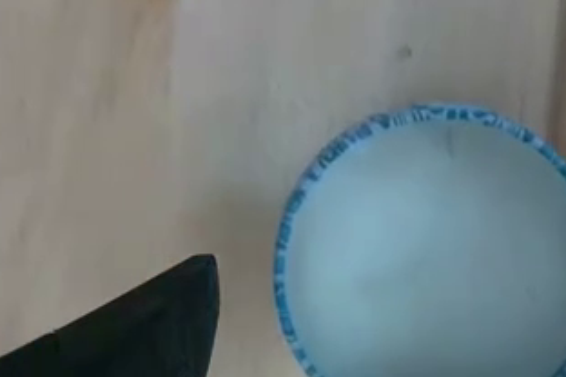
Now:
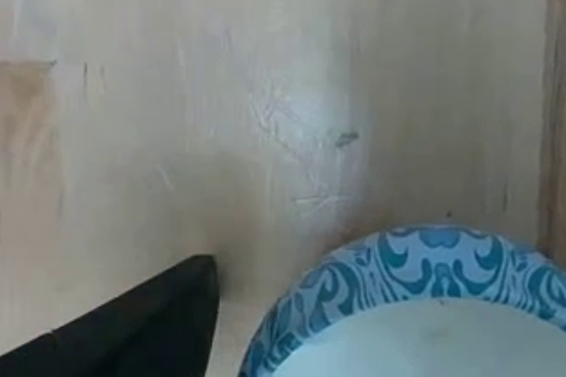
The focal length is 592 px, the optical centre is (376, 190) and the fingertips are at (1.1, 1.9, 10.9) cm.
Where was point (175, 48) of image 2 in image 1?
out of view
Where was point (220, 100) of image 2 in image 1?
[309, 17]
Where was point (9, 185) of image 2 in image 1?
[128, 68]
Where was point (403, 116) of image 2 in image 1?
[448, 43]
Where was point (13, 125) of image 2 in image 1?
[140, 20]
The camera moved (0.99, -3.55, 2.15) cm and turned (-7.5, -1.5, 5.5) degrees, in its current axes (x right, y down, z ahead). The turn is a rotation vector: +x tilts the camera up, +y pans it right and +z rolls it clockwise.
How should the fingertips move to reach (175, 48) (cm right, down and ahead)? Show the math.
Same point in image 1: out of view, so can't triangulate
Estimated depth ≈ 9.3 cm
Right of the camera = (x - centre x) × depth / focal length = (175 - 376) × 9.3 / 592 = -3.2 cm
Down from the camera = (y - centre y) × depth / focal length = (48 - 190) × 9.3 / 592 = -2.2 cm
Offset = (right, down, depth) - fingertips = (-3.2, -2.2, 9.3) - (1.1, 1.9, 10.9) = (-4.3, -4.1, -1.6) cm
If I closed now, would that point be between the fingertips? no
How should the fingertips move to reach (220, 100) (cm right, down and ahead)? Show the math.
Same point in image 1: (309, 17)
Lens distortion: small
Corrected for the turn = (309, 17) rotated by (7.5, 1.5, -5.5) degrees = (301, -63)
Shift in y = -63 - 100 = -163 px
Pixels from centre = -63 - 190 = -253 px
Depth = (focal length × move down - pixels from centre × move ahead) / shift = (592 × (-3.55) - (-253) × 2.15) / (-163) = (-2101.6 - (-543.95)) / (-163) = -1557.65 / (-163) = 9.6 cm
Right of the camera = (x - centre x) × depth / focal length = (220 - 376) × 9.6 / 592 = -2.5 cm
Down from the camera = (y - centre y) × depth / focal length = (100 - 190) × 9.6 / 592 = -1.5 cm
Offset = (right, down, depth) - fingertips = (-2.5, -1.5, 9.6) - (1.1, 1.9, 10.9) = (-3.6, -3.4, -1.3) cm
If I closed now, would that point be between the fingertips? no
